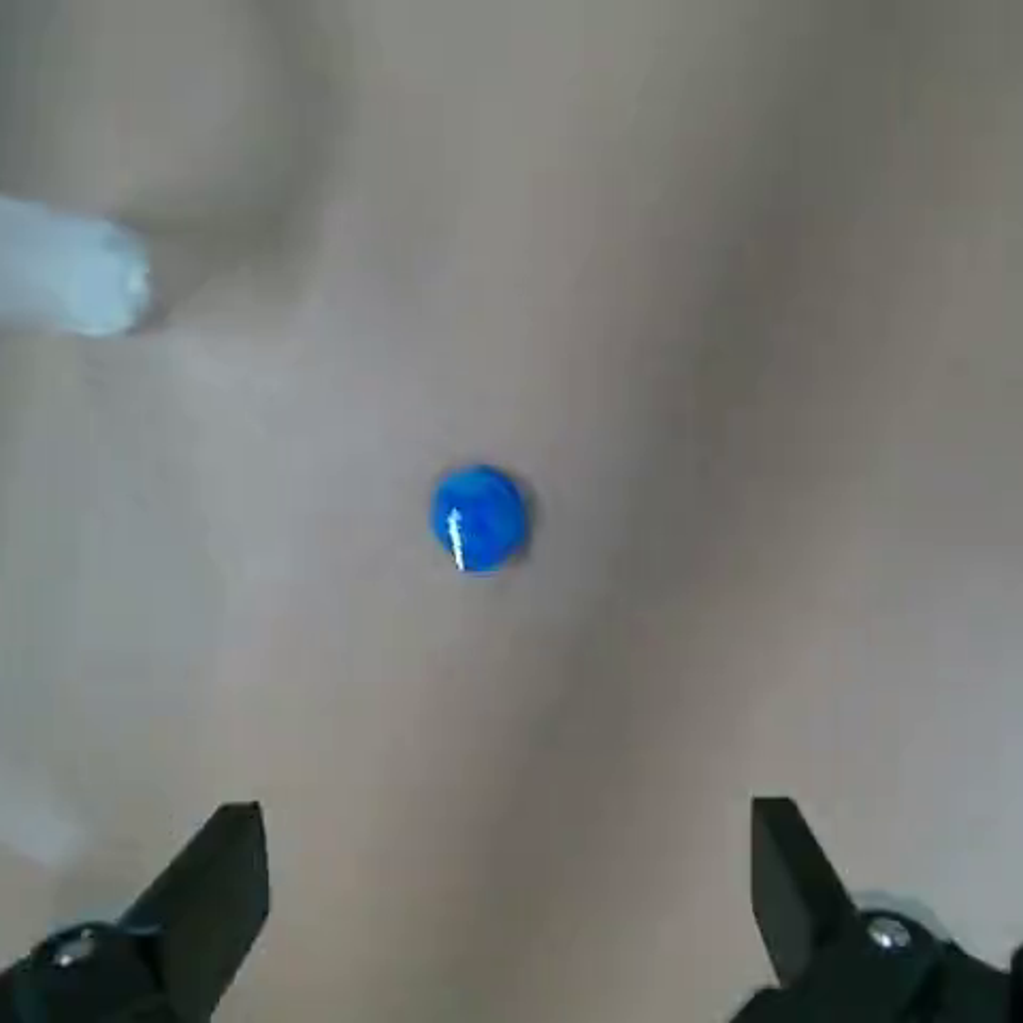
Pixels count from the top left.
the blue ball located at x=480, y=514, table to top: 3.5 cm.
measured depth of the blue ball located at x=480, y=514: 51.7 cm.
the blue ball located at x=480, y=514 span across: 6.0 cm.
